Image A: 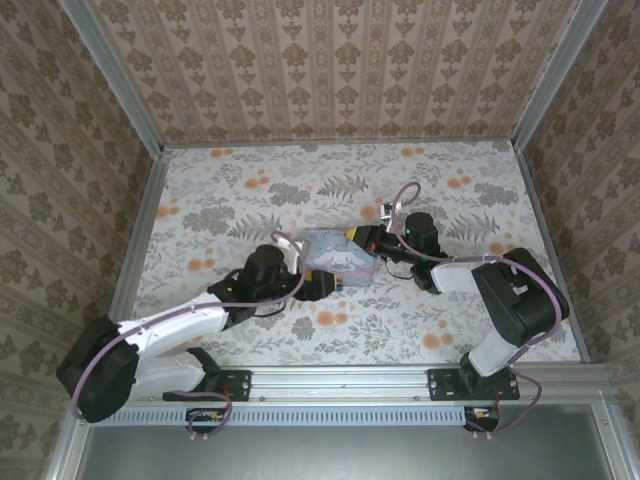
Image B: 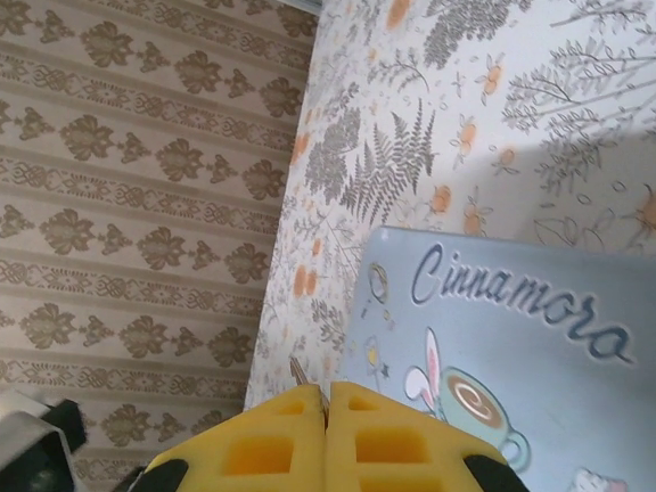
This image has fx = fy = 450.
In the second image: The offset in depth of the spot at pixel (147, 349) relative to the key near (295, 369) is 8 in.
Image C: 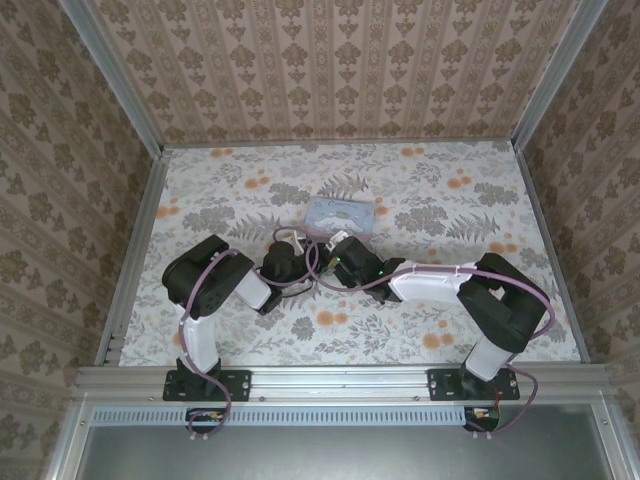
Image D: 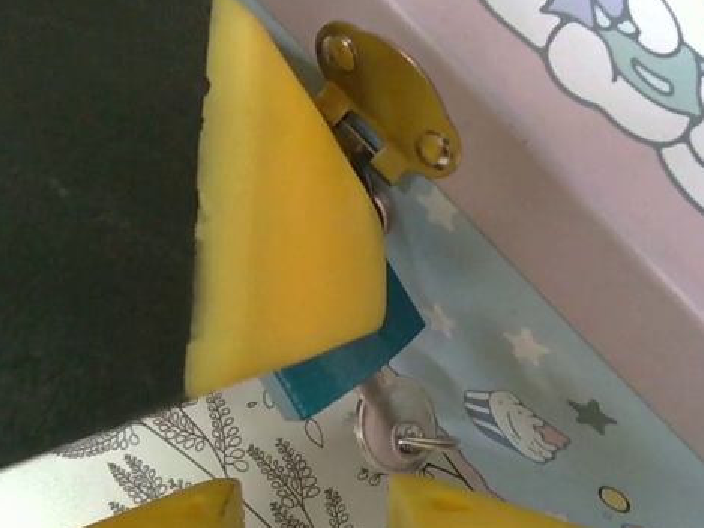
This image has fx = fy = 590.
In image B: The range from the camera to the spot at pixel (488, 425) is 5 in.
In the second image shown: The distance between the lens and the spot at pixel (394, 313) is 7 in.
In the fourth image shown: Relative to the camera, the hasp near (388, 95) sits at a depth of 3 in.
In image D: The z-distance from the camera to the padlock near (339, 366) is 3 in.
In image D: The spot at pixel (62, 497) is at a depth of 5 in.
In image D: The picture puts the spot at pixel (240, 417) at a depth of 5 in.
